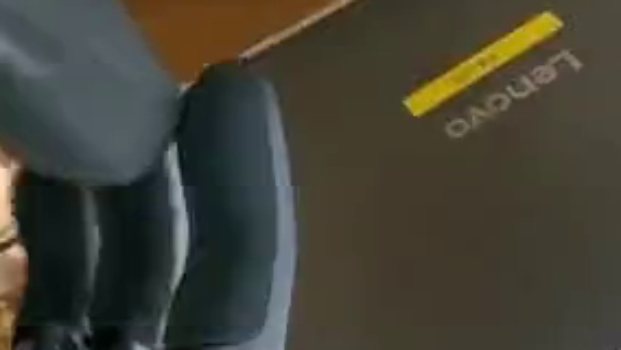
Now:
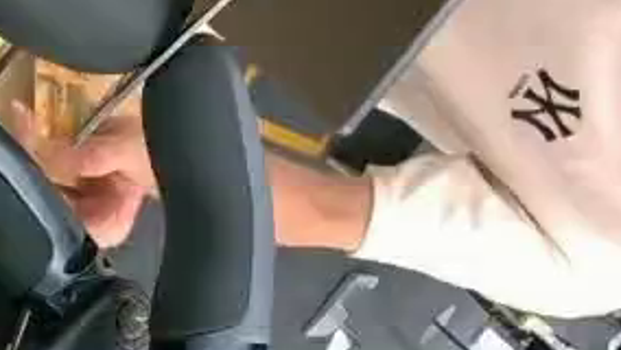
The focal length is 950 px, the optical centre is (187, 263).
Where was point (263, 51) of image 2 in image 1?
out of view
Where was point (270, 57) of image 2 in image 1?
out of view
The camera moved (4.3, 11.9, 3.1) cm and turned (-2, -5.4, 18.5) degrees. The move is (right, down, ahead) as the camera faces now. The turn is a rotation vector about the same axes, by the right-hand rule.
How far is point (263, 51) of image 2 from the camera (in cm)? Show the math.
Same point in image 1: out of view, so can't triangulate
Estimated depth ≈ 35.0 cm
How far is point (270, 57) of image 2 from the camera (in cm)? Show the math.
Same point in image 1: out of view, so can't triangulate
Estimated depth ≈ 34.7 cm
